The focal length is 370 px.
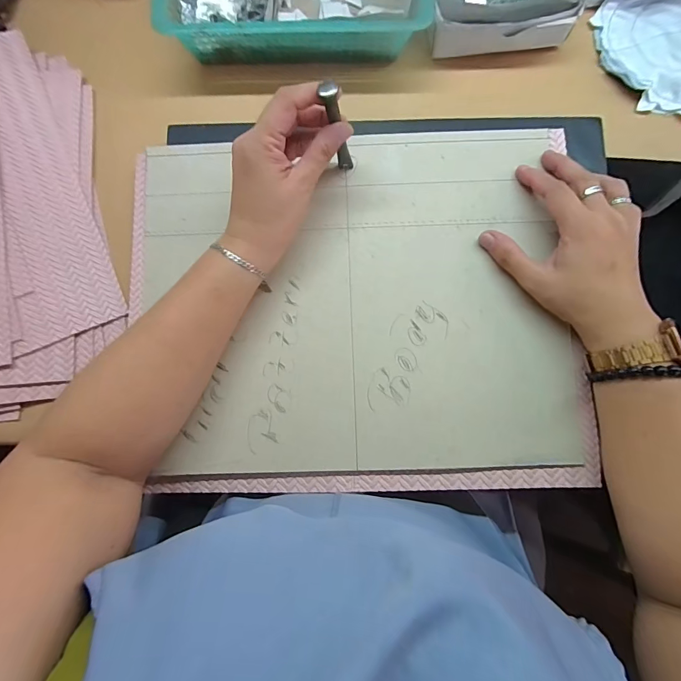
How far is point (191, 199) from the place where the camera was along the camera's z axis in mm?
337

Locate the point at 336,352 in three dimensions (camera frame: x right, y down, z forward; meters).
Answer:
(-0.004, 0.010, 0.323)

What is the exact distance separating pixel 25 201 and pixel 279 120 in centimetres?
27.4

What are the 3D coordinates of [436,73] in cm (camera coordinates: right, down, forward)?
(9.9, -27.7, 37.9)

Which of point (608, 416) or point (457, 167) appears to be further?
point (457, 167)

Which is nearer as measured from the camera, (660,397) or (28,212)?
(660,397)

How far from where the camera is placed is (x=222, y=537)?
0.233m

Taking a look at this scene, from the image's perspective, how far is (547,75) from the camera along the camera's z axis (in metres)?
0.367

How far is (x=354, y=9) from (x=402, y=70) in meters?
0.072

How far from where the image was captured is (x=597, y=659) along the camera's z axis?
191 millimetres

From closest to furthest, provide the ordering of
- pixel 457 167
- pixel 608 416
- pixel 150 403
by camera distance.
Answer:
pixel 150 403 → pixel 608 416 → pixel 457 167

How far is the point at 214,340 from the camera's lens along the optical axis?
0.947 ft

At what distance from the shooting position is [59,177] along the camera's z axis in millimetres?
351

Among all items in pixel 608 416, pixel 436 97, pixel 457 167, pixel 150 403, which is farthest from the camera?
pixel 436 97

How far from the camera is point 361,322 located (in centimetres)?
32.5

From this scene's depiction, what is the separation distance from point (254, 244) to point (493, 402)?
23.5 cm

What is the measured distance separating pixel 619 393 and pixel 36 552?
0.381m

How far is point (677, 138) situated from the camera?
0.363 m

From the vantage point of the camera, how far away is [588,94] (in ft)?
1.194

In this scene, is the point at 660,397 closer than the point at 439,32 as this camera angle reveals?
Yes

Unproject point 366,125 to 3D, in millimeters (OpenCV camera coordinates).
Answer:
(25, -209, 355)

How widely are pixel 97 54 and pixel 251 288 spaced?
1.043 ft

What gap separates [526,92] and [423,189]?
0.157 meters
